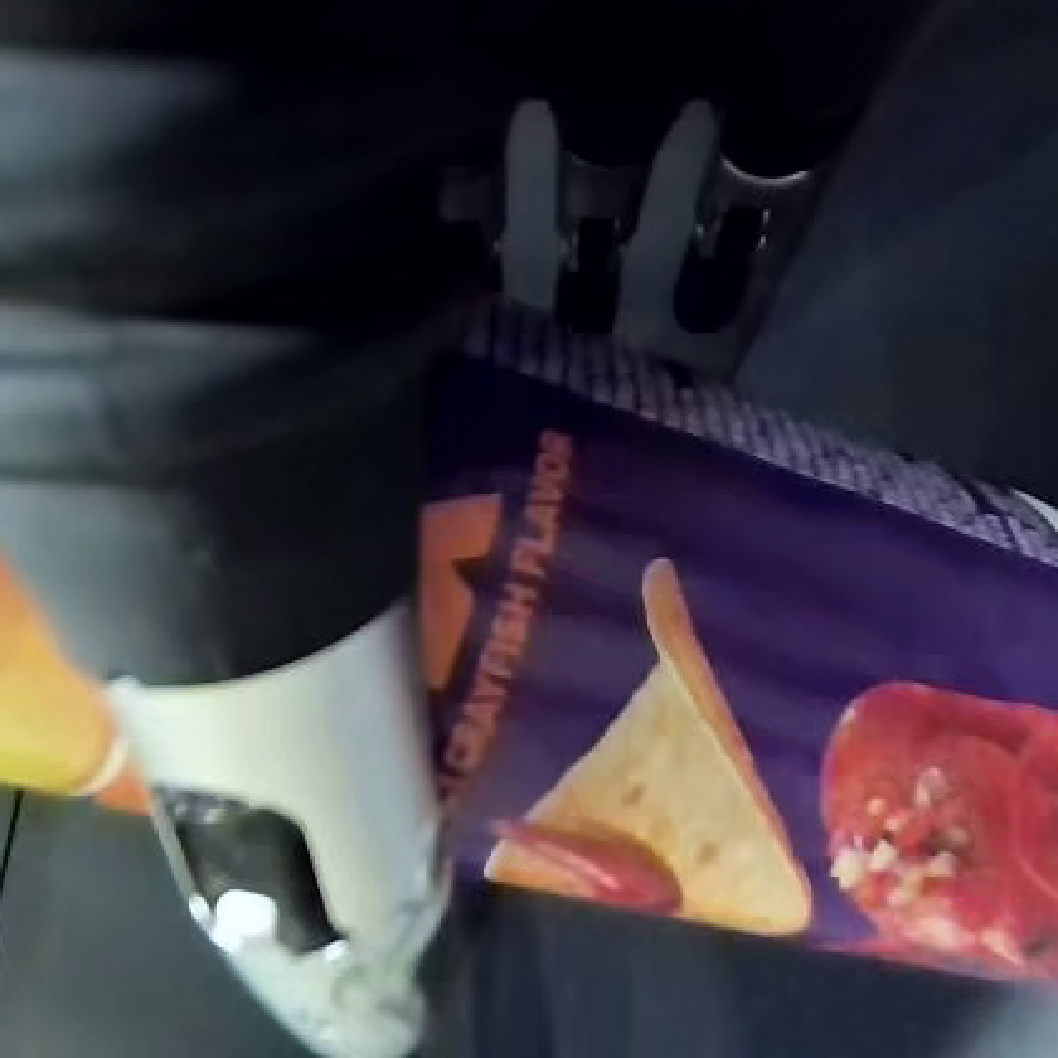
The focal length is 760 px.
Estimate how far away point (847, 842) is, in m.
0.089
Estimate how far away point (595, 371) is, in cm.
8.6
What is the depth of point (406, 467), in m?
0.062
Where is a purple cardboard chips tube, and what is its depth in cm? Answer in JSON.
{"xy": [774, 678], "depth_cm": 8.6}
